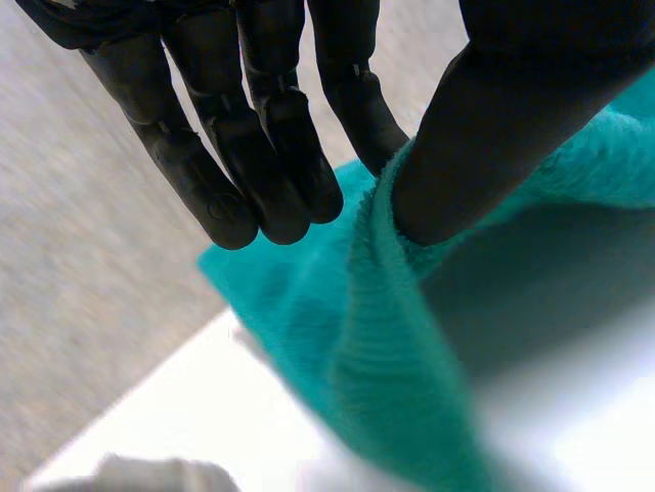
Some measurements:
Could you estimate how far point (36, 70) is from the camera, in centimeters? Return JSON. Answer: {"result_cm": 50.0}
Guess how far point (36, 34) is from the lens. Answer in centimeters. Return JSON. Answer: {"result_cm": 50.2}
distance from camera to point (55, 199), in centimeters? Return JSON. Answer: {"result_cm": 50.8}
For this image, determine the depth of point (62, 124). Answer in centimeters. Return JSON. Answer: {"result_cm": 51.4}
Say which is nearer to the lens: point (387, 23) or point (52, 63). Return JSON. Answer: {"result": "point (52, 63)"}
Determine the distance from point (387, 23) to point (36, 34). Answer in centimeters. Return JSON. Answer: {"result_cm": 60.8}
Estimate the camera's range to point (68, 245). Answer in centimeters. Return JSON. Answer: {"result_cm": 51.2}
